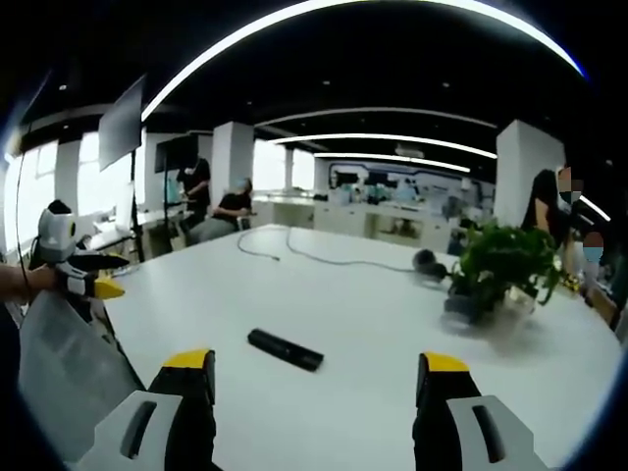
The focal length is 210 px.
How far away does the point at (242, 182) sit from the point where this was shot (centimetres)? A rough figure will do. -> 238 cm
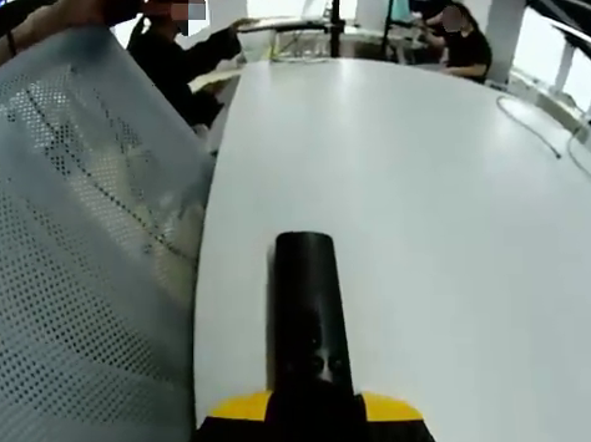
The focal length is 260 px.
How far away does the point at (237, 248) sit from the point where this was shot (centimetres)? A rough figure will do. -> 18 cm
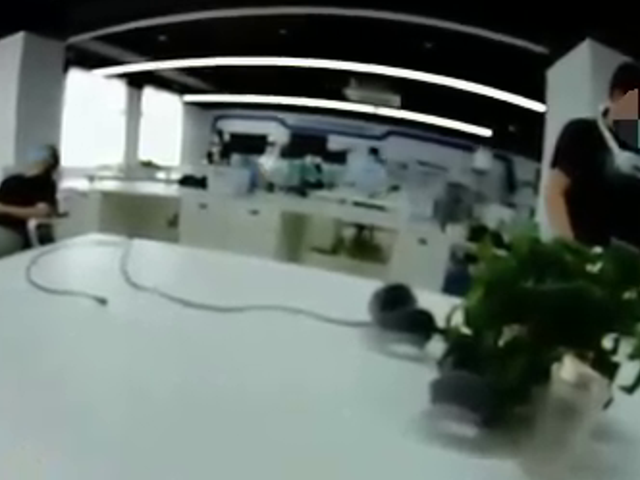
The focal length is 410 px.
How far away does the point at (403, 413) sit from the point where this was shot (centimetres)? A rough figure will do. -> 50 cm
